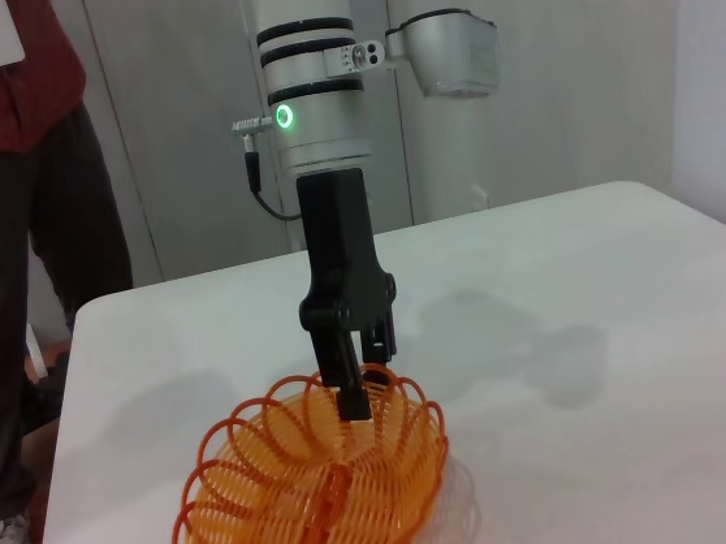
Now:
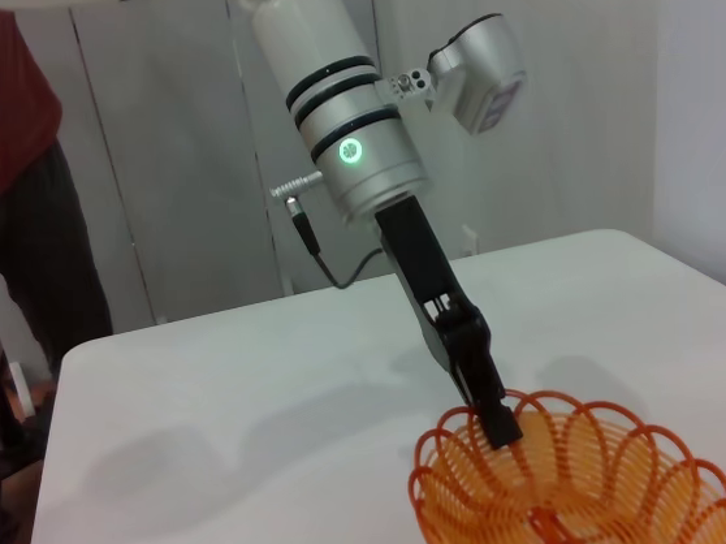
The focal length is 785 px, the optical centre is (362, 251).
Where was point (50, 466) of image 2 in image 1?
[67, 418]
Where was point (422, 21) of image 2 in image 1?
out of view
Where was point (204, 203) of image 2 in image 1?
[212, 162]
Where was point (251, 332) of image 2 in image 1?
[264, 286]
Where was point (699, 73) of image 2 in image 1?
[720, 16]
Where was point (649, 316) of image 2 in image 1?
[667, 266]
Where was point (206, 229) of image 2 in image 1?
[214, 189]
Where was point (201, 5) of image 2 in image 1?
out of view
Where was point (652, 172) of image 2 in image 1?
[670, 121]
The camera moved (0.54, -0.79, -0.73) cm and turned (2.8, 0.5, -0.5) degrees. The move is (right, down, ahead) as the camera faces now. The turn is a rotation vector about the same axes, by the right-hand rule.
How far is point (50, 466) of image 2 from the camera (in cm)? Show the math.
Same point in image 1: (67, 418)
Lens distortion: small
Corrected for the turn = (67, 418) rotated by (-2.8, -0.5, 0.5) degrees = (54, 457)
Parallax in y = 457 − 466 = -9 px, too small to triangulate
Depth ≈ 57.9 cm
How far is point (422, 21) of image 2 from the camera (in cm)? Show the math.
Same point in image 1: out of view, so can't triangulate
Depth ≈ 149.6 cm
